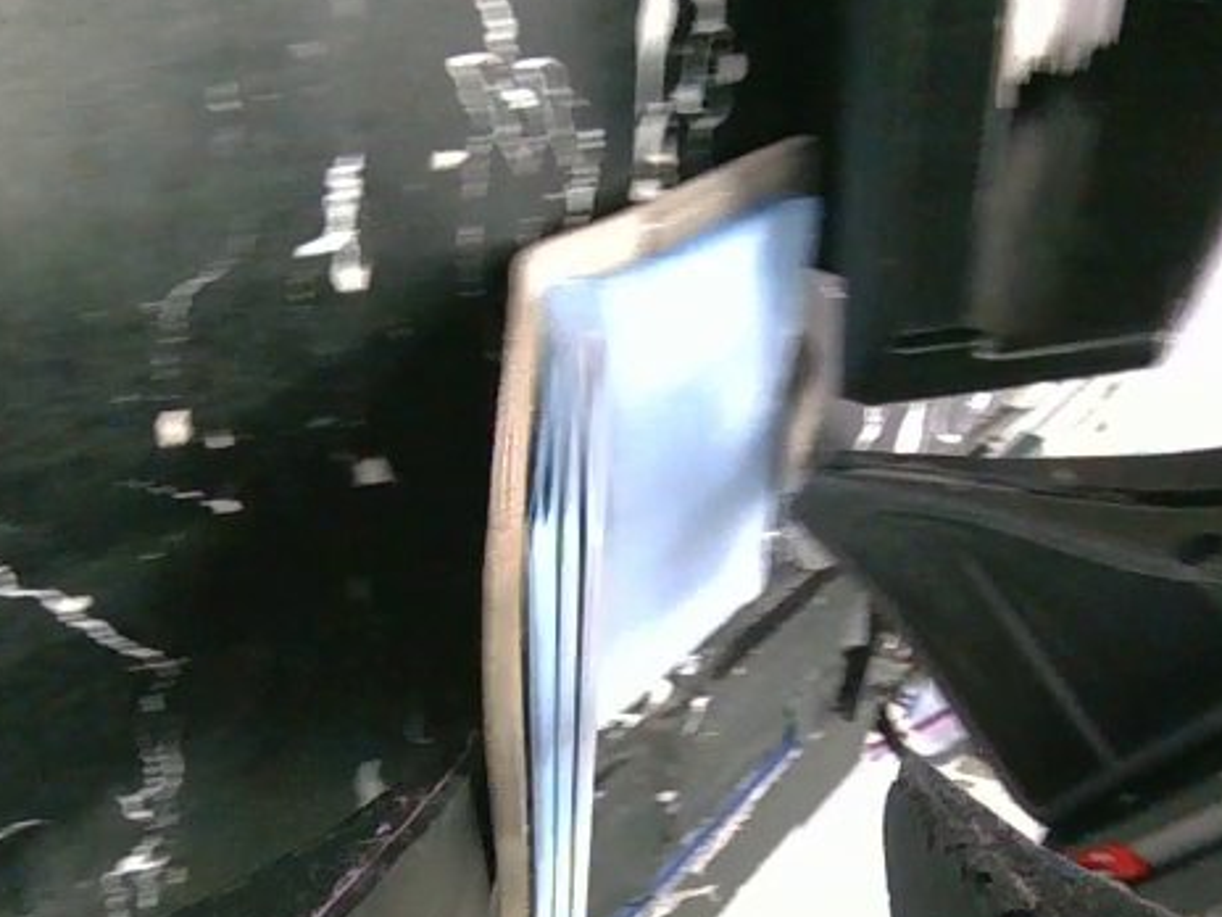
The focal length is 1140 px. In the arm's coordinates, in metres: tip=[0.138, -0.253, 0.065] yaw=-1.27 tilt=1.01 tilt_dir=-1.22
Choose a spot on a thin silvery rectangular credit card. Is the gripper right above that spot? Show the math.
Thin silvery rectangular credit card: at (651, 296)
Going straight down, the gripper lands at: (366, 597)
Gap right in the image ≈ 0.066 m
Gap up in the image ≈ 0.018 m
Image right, in the arm's axes = (cos(yaw), sin(yaw)) = (cos(-1.27), sin(-1.27)) = (0.296, -0.955)
Image up, in the arm's axes = (-sin(yaw), cos(yaw)) = (0.955, 0.296)
Move = gap right * image right + gap up * image up = 0.066 * (0.296, -0.955) + 0.018 * (0.955, 0.296) = (0.037, -0.058) m
Target = tip + move = (0.138, -0.253) + (0.037, -0.058) = (0.175, -0.311) m
Distance to move = sqrt(0.037^2 + (-0.058)^2) = 0.069 m
Lined up (within 0.02 m)? 0.069 >= 0.02, so no
